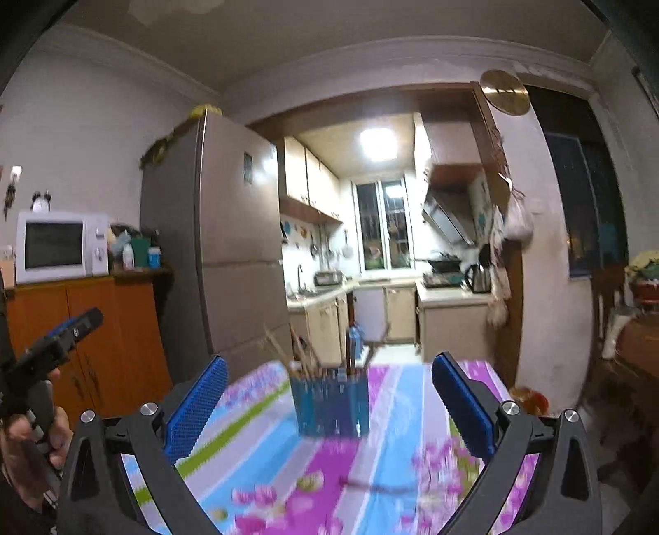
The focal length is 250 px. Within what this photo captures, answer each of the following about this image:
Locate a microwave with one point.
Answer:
(58, 245)

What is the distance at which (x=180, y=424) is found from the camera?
6.7 centimetres

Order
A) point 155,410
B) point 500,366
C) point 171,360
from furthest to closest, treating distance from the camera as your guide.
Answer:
1. point 500,366
2. point 171,360
3. point 155,410

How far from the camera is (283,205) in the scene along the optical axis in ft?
7.323

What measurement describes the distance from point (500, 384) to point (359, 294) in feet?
8.510

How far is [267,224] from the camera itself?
1.231 metres

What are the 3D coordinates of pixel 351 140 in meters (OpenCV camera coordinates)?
(0.240, -1.430, 2.284)

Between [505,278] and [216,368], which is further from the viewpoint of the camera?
[505,278]

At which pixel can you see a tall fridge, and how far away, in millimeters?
[231, 247], 995 millimeters

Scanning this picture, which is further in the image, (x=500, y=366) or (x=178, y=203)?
(x=500, y=366)

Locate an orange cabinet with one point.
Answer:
(95, 338)

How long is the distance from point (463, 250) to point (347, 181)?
6.483 feet

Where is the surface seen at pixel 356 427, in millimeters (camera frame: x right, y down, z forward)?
(53, 274, 420)

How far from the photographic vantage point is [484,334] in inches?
54.29

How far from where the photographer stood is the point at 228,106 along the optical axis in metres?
1.531

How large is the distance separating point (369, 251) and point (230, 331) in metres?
2.857

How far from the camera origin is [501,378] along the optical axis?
1.243m

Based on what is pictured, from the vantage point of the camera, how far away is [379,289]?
2996mm

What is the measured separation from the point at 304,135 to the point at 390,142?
36.04 inches

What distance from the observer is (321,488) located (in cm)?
29.2
